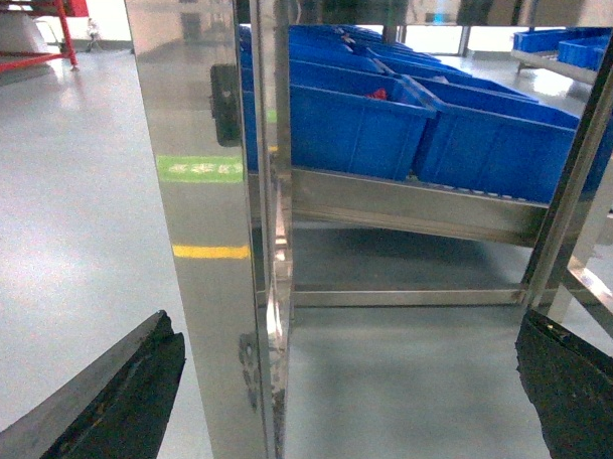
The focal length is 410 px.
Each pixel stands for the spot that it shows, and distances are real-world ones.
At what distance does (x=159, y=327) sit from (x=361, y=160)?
79.6 centimetres

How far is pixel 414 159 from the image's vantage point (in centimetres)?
91.2

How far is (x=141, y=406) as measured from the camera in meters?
0.08

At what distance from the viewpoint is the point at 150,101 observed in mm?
156

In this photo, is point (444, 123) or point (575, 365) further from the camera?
point (444, 123)

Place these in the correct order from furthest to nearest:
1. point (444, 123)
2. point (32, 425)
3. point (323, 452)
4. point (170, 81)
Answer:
point (444, 123) > point (323, 452) > point (170, 81) > point (32, 425)

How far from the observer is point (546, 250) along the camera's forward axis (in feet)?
2.78

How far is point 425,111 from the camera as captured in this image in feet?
2.62

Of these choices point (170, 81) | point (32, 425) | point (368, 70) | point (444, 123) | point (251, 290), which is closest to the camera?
point (32, 425)

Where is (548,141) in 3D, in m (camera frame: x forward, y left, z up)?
(0.844, -0.506, 0.185)

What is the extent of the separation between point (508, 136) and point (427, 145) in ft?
0.55

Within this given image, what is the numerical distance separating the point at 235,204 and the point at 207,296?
5.0 cm

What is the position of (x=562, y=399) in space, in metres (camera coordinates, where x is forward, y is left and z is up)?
(0.084, -0.054, -0.036)

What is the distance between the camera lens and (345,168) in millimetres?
864

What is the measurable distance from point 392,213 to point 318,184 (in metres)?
0.17

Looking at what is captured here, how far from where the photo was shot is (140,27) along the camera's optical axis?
0.14 meters

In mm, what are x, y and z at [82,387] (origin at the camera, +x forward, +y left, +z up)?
(72, 40, -28)

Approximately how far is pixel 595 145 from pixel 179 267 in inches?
31.38

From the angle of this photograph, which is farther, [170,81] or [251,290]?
[251,290]

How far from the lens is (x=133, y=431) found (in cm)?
7.9

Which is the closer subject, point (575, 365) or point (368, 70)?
point (575, 365)

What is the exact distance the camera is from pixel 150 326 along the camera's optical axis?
0.09 meters

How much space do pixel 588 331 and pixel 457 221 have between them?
0.41m
